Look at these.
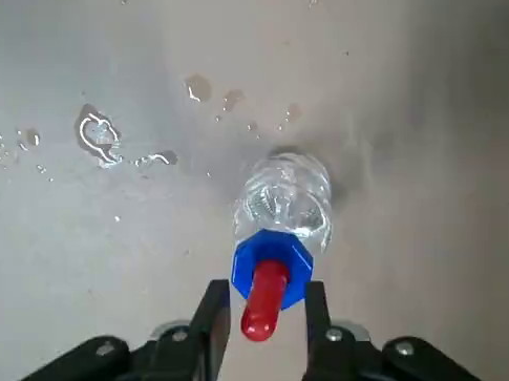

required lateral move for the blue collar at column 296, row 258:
Right.
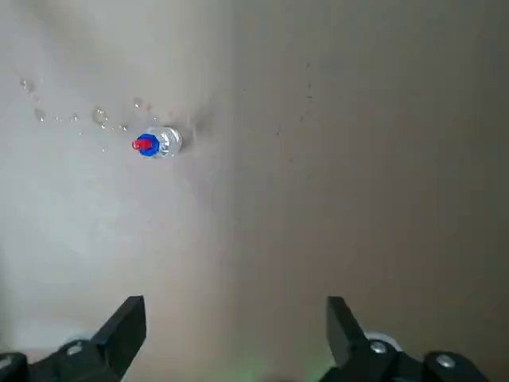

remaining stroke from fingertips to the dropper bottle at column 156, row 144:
34 centimeters.
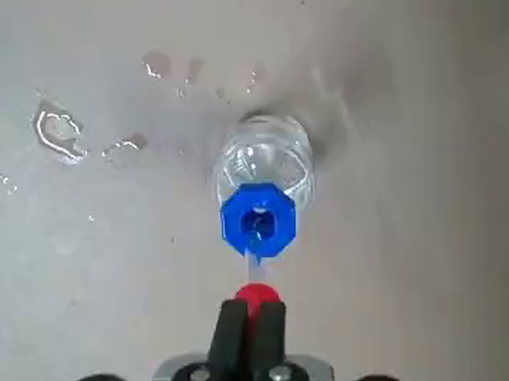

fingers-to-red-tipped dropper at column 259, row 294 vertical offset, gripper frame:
1 centimeter up.
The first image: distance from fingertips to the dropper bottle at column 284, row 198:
7 centimeters.
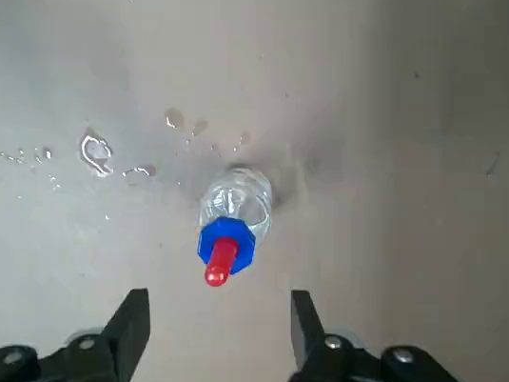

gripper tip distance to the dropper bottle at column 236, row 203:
11 centimeters.
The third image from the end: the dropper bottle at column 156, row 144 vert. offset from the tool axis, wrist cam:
9 centimeters up.
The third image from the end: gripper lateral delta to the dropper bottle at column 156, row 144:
15 centimeters to the left.
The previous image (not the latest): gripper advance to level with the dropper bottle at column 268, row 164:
13 centimeters.
